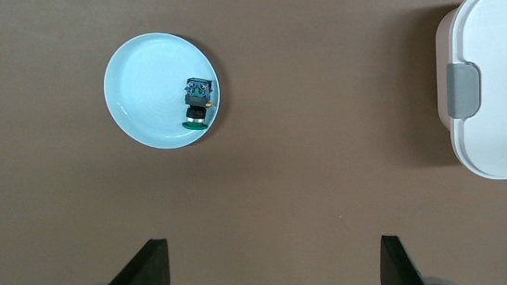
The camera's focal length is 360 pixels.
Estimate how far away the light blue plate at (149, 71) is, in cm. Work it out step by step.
True size ~ 18.4 cm
Edges: (161, 33), (161, 148)
Apparent size = 148 - 33 = 115 px
Distance from the camera = focal length * true size / apparent size = 360 * 18.4 / 115 = 57.6 cm
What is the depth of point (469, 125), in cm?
42.1
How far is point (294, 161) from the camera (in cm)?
60.3
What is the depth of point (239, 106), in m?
0.585
